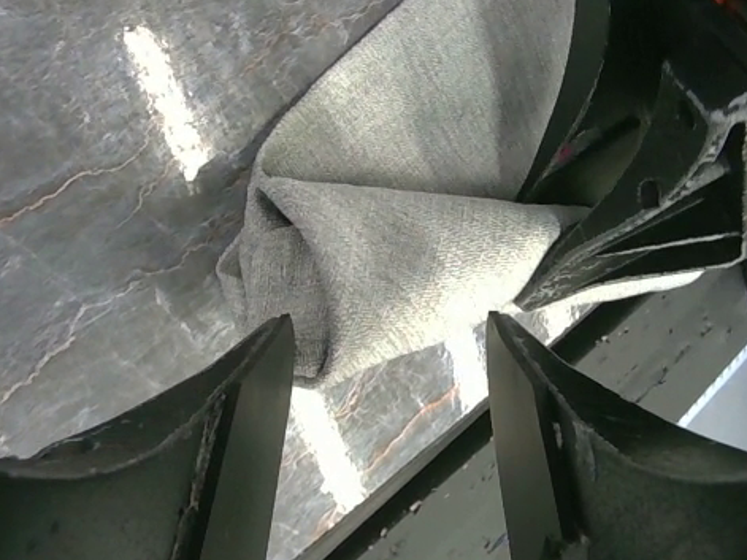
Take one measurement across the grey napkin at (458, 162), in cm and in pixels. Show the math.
True size: about 8.9 cm
Endpoints: (354, 49), (542, 253)
Apparent size = sqrt((542 - 354)^2 + (253 - 49)^2) = 277 px
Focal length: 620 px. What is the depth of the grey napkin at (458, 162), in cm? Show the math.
Depth = focal length * true size / apparent size = 620 * 8.9 / 277 = 19.9 cm
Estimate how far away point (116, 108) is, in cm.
15.5
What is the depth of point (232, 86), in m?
0.172
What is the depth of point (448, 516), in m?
0.283
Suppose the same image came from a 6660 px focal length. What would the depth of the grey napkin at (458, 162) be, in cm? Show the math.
Depth = focal length * true size / apparent size = 6660 * 8.9 / 277 = 214.0 cm
